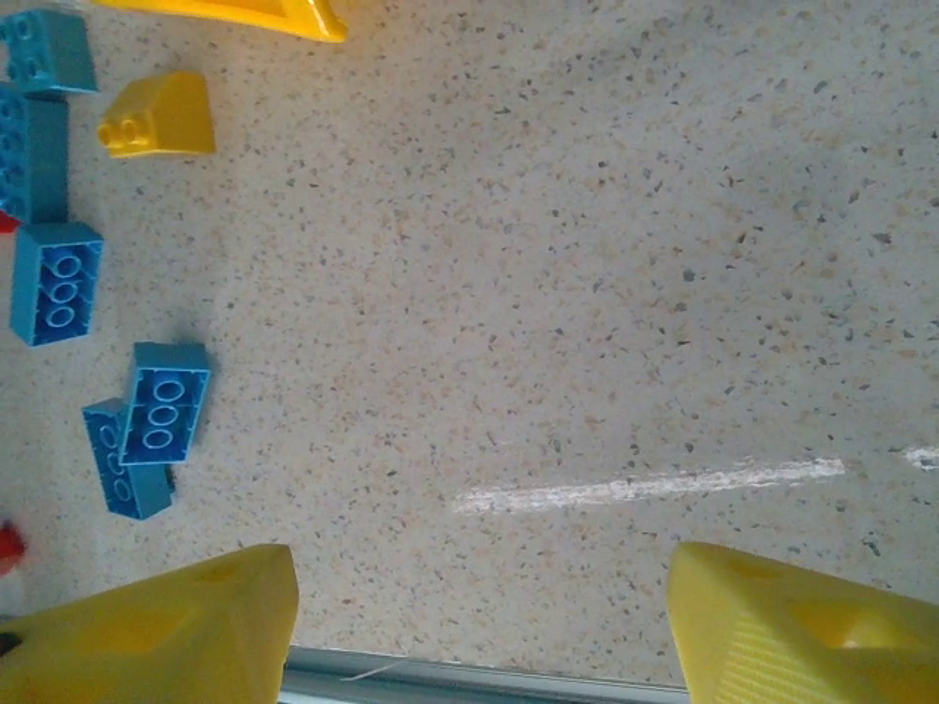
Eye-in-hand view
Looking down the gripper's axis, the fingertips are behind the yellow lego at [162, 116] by 18 cm.
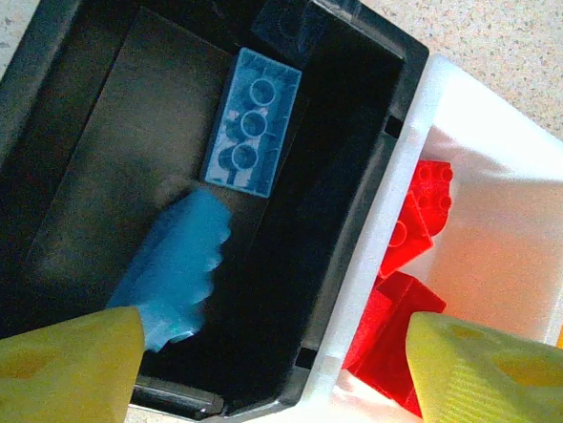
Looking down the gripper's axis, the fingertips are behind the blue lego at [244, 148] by 10 cm.
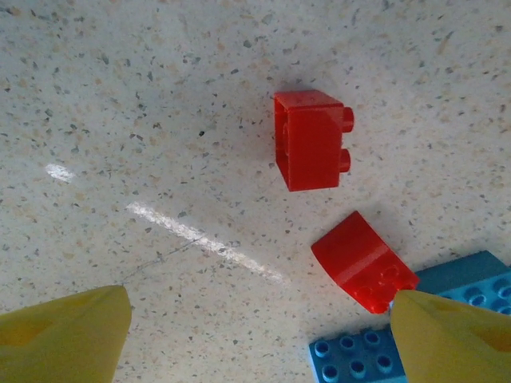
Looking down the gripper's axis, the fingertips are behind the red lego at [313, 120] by 4 cm.
